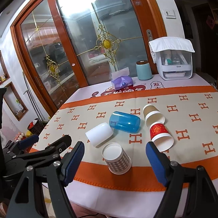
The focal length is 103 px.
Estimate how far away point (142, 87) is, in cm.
61.5
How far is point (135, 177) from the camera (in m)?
0.247
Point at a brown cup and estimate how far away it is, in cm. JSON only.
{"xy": [153, 114], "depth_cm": 32.3}
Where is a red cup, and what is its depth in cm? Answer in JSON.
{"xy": [160, 136], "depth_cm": 25.1}
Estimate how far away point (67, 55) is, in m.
0.753
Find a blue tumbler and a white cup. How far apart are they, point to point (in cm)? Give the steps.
Blue tumbler: pixel (124, 122), depth: about 36.0 cm
White cup: pixel (99, 134), depth: about 35.3 cm
Difference in the image plane: about 9.8 cm
Depth difference = 36.0 - 35.3 = 0.7 cm
Total distance = sqrt(difference in the image plane^2 + depth difference^2) = sqrt(9.8^2 + 0.7^2) = 9.8 cm
